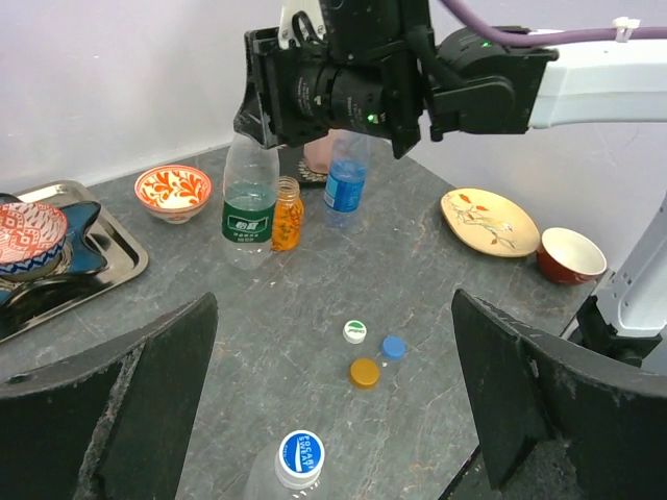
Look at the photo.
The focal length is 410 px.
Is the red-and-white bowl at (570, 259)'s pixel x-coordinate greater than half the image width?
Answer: yes
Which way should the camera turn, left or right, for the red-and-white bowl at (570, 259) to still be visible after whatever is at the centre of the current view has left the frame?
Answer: right
